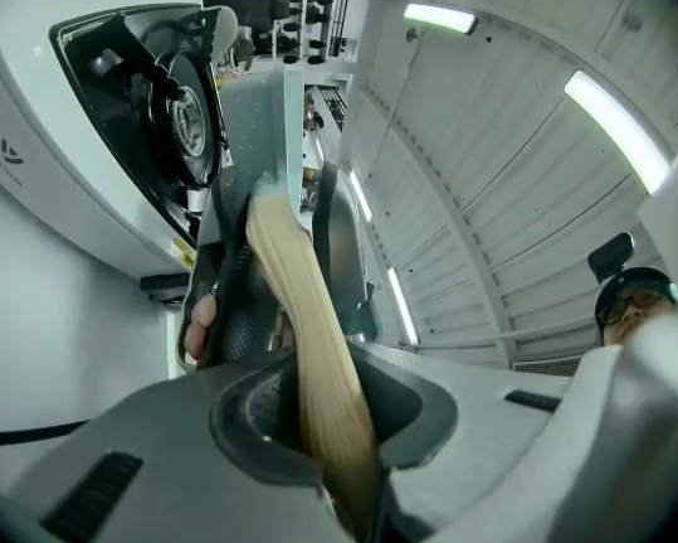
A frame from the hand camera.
Looking through the camera, pixel (415,166) is about 7.1 feet away.
When pixel (469,212) and pixel (424,216) are compared by camera distance, the farther is pixel (424,216).
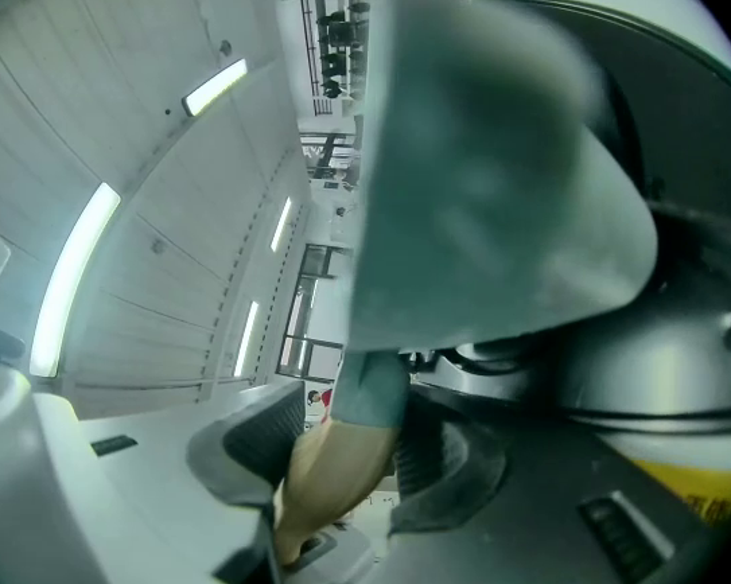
Looking through the camera, pixel (190,218) is about 5.4 feet away.
When pixel (198,329) and pixel (229,312) are compared by camera distance, the farther is pixel (229,312).
